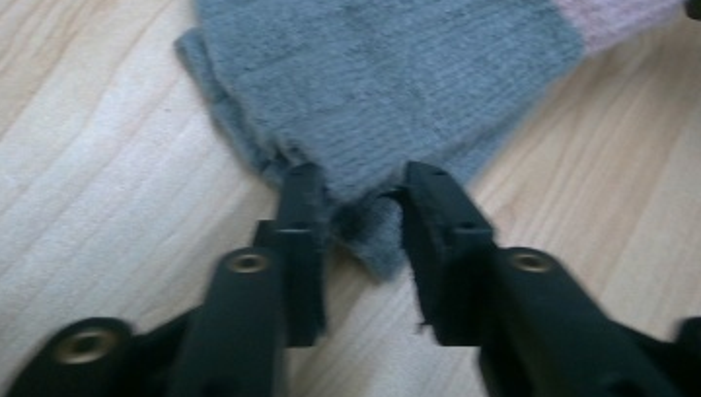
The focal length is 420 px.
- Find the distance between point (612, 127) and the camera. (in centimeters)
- 15.9 centimeters.
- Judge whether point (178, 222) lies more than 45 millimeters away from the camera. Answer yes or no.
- Yes.
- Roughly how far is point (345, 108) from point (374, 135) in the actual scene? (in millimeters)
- 11 millimeters.
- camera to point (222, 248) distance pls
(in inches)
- 4.5 inches.
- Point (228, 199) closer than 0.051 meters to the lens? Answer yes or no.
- No.
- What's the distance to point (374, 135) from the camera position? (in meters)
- 0.112 meters.
